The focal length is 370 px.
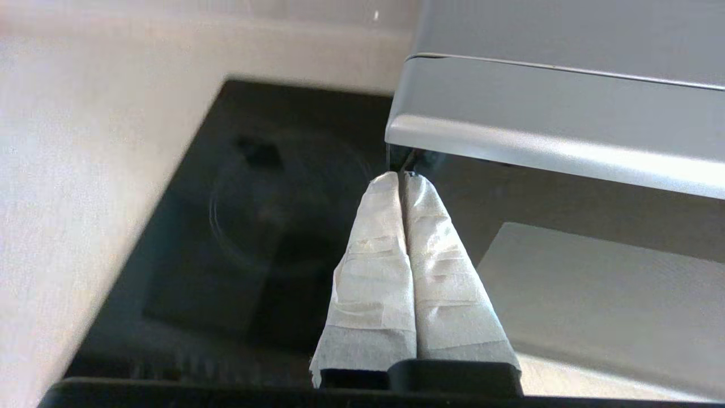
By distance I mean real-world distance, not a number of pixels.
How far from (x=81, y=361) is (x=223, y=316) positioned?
0.417 ft

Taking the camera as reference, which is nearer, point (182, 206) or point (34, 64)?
point (182, 206)

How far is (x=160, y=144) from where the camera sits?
41.8 centimetres

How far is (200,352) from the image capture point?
0.31 m

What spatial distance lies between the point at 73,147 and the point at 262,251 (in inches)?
11.20

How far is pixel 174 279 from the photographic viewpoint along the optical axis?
0.34 metres

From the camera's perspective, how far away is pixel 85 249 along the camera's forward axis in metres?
0.36

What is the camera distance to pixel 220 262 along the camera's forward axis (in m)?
0.34

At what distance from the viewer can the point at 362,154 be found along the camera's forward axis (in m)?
0.38

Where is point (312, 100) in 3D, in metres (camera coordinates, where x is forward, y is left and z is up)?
(0.422, 0.059, 0.120)

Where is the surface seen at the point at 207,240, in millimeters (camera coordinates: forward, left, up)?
(353, 151, -35)

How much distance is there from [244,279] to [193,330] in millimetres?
59

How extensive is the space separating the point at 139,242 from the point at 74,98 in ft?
0.83

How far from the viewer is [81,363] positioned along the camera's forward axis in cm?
31.2

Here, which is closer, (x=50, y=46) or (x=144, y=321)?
(x=144, y=321)

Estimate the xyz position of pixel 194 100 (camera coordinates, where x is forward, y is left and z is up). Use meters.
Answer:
(0.445, 0.206, 0.128)

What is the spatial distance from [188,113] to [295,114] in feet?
0.44

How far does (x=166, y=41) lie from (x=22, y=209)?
0.893ft

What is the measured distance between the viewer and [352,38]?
0.46 m

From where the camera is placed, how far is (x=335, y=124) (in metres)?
0.40
